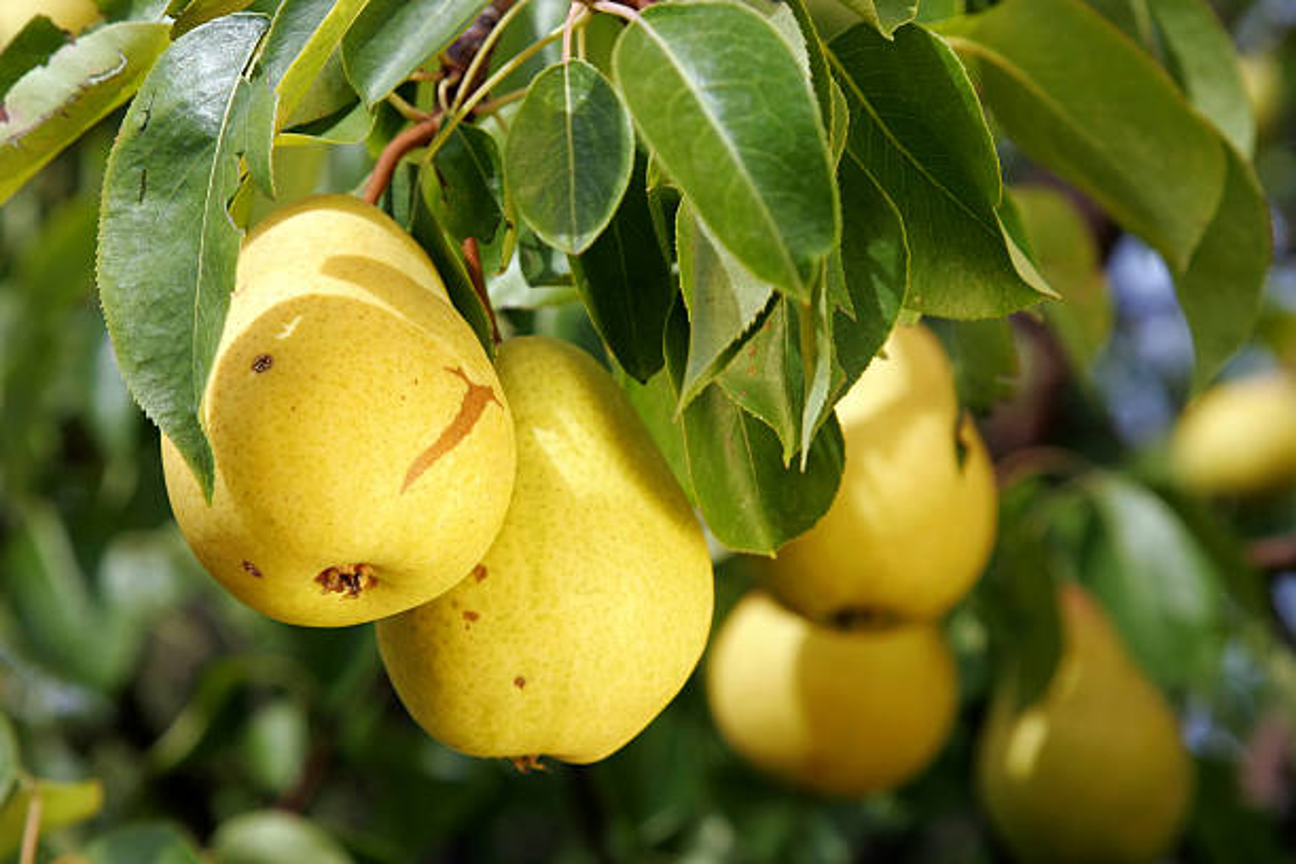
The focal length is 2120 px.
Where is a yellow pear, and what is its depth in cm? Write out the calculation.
Pixel: (346, 426)
Opposite edges: (346, 198), (346, 621)
Apparent size = 621 − 198 = 423 px
Real size ≈ 8.0 cm
Distance = focal length × real size / apparent size = 2120 × 8.0 / 423 = 40.1 cm
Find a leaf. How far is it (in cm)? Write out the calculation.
Pixel: (176, 227)
Opposite edges: (198, 28), (202, 486)
Apparent size = √((202 − 198)² + (486 − 28)²) = 458 px
Real size ≈ 8.5 cm
Distance = focal length × real size / apparent size = 2120 × 8.5 / 458 = 39.3 cm
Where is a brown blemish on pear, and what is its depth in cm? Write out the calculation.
Pixel: (454, 426)
Opposite edges: (403, 492), (483, 384)
Apparent size = √((483 − 403)² + (492 − 384)²) = 134 px
Real size ≈ 2.6 cm
Distance = focal length × real size / apparent size = 2120 × 2.6 / 134 = 41.1 cm
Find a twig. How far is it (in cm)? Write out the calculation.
Pixel: (479, 284)
Opposite edges: (466, 238), (498, 344)
Apparent size = √((498 − 466)² + (344 − 238)²) = 111 px
Real size ≈ 2.5 cm
Distance = focal length × real size / apparent size = 2120 × 2.5 / 111 = 47.7 cm
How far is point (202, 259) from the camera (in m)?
0.39
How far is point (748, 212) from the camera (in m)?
0.36
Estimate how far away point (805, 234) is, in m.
0.36
